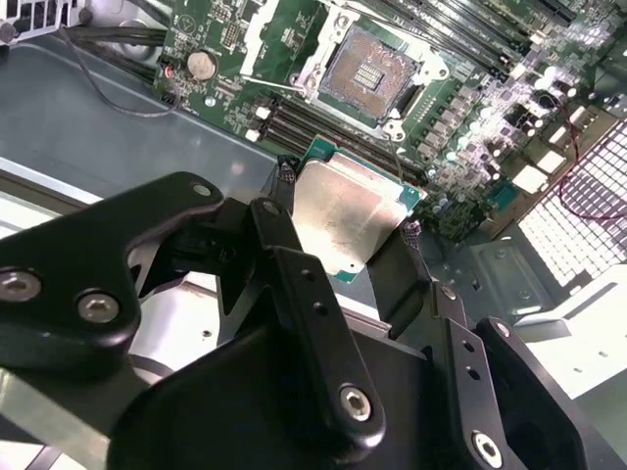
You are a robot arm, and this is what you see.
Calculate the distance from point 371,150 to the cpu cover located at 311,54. ~0.088 m
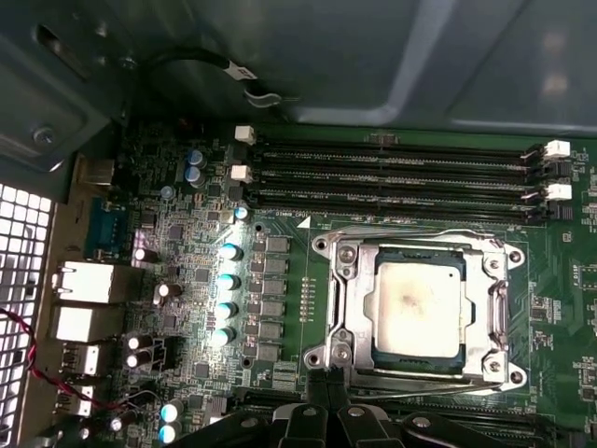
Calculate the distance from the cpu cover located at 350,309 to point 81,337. ~0.119 m
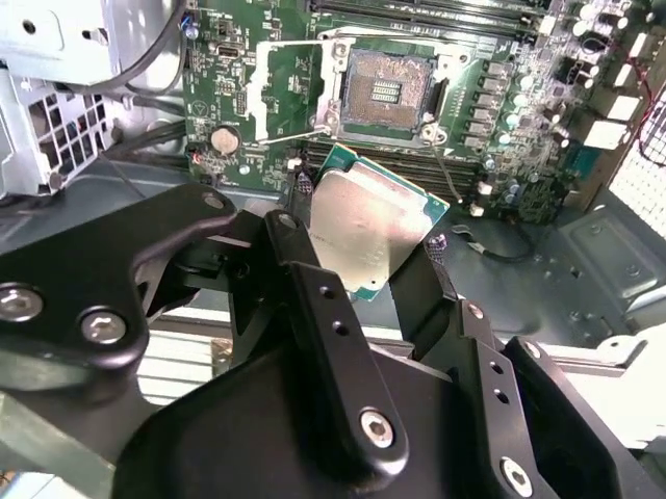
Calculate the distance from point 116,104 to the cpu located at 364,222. ~0.267 m
